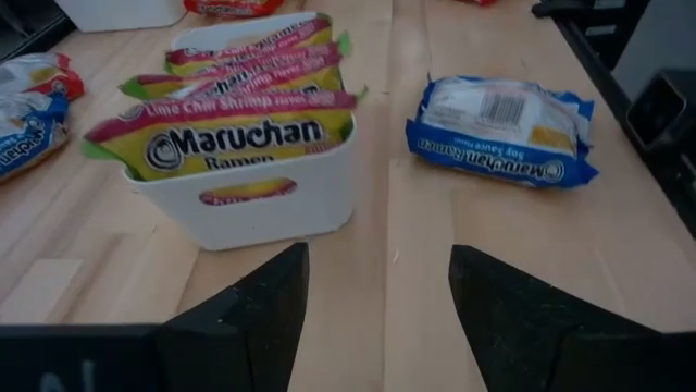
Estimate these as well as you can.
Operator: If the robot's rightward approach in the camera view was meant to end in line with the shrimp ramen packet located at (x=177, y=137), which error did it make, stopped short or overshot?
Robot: overshot
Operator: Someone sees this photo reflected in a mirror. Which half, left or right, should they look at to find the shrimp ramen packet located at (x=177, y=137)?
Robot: right
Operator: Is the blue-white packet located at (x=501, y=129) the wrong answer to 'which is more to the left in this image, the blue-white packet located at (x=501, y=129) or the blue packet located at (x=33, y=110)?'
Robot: yes
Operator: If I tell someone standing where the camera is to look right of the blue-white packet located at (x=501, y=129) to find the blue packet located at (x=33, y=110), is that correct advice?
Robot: no
